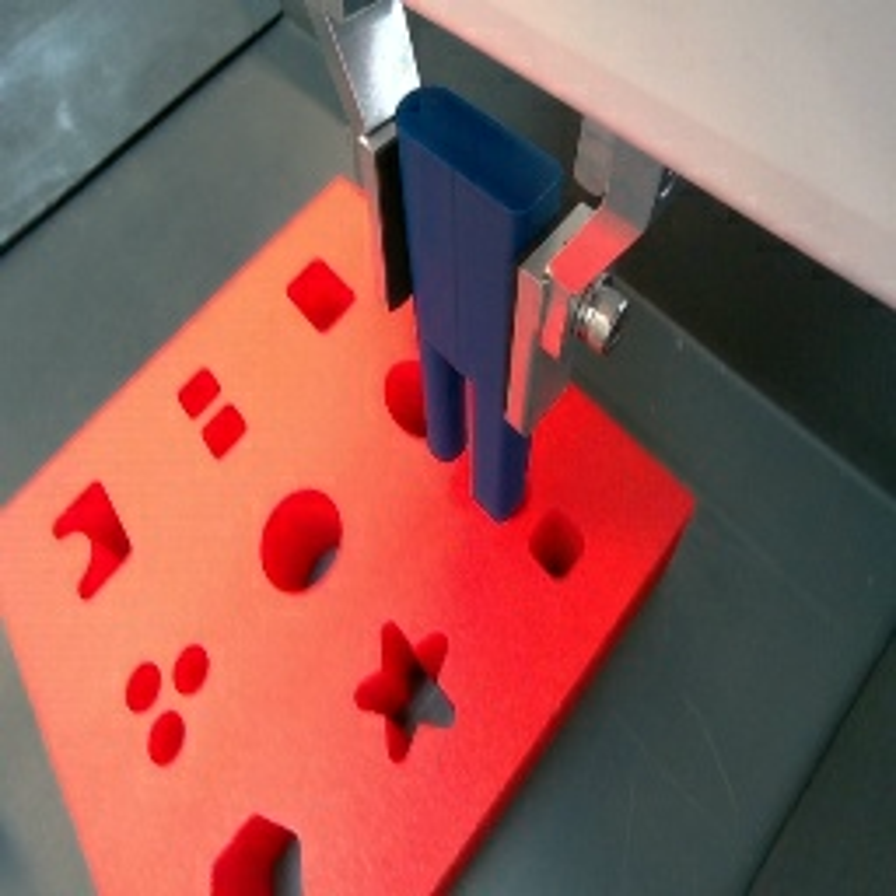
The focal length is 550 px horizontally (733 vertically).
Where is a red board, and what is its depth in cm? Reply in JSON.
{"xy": [211, 687], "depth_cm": 21.1}
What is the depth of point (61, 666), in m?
0.224
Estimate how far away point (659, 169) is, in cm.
8.7
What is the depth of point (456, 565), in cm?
21.4
